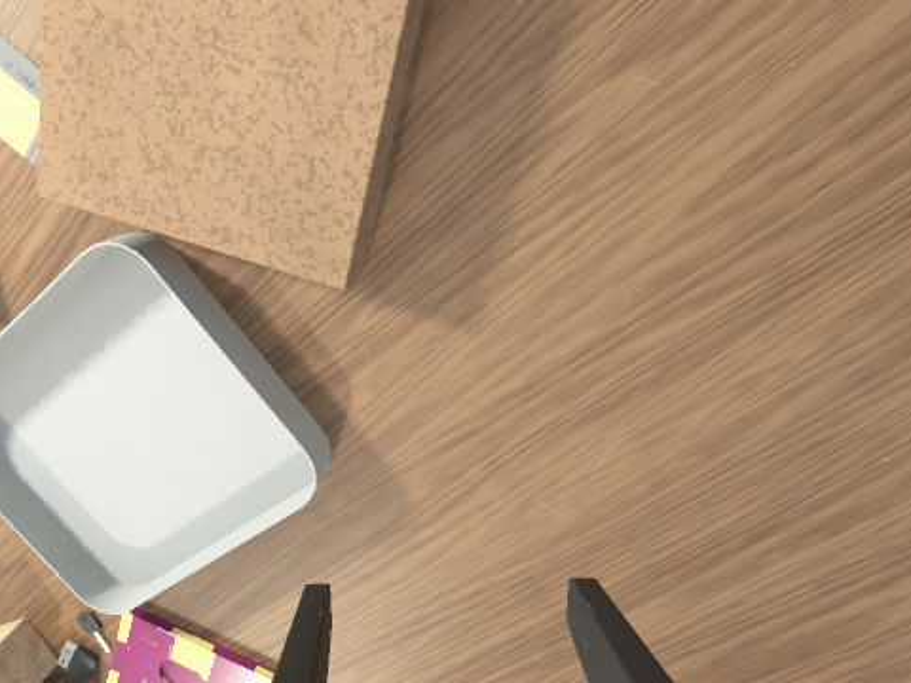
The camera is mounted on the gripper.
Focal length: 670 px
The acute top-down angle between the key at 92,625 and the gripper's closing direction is 64 degrees.
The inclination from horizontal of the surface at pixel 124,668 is 0 degrees.
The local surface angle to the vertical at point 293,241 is 90 degrees.
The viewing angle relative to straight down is 22 degrees.
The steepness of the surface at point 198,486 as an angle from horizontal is 0 degrees.
